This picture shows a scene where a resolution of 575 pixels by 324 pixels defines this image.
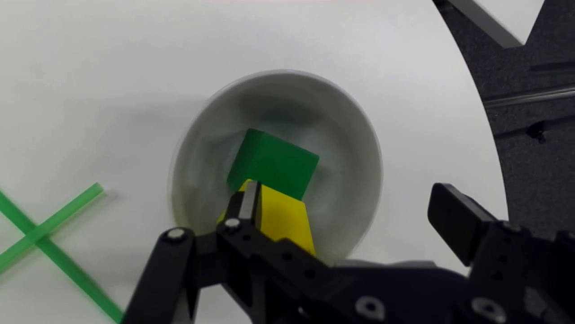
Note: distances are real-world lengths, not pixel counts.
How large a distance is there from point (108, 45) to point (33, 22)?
0.047 m

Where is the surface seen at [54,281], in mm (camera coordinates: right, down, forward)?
(-179, 94, 241)

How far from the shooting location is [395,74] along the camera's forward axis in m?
0.319

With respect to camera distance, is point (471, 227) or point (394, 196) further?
point (394, 196)

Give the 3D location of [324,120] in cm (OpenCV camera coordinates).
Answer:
(3.4, -3.3, 25.2)

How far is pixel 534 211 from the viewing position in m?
1.642

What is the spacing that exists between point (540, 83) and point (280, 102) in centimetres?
178.7

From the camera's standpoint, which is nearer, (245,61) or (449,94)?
(245,61)

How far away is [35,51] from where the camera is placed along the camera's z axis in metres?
0.216

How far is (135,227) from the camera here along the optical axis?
0.256 meters

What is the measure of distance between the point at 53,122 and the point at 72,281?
0.126 m

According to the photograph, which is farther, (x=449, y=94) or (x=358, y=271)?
(x=449, y=94)

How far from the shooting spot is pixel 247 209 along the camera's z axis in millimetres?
130

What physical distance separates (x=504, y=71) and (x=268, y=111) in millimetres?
1571

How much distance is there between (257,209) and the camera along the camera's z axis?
0.136m

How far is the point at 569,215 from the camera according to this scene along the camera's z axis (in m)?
1.745

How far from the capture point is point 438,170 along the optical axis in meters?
0.360
